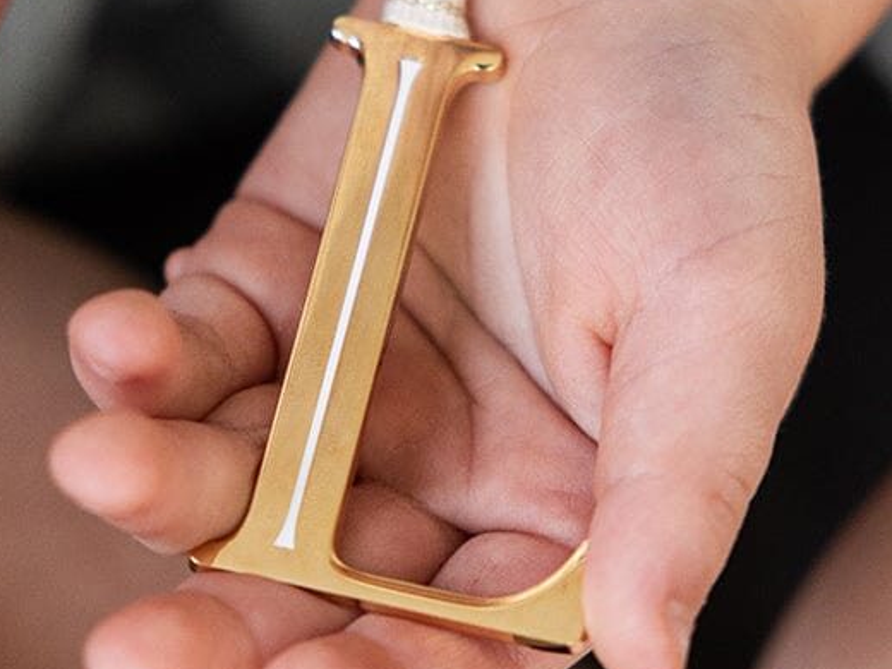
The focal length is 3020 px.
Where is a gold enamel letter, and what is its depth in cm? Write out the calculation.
Location: (357, 349)
Edges: (367, 606), (376, 23)
Span in pixels = sqrt((376 - 367)^2 + (606 - 23)^2) = 583 px
Actual span ≈ 6.7 cm
Distance from the camera = focal length * actual span / span in pixels = 3020 * 6.7 / 583 = 34.7 cm
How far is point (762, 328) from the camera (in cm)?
32.4
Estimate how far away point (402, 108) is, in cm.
36.5
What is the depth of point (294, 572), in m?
0.331
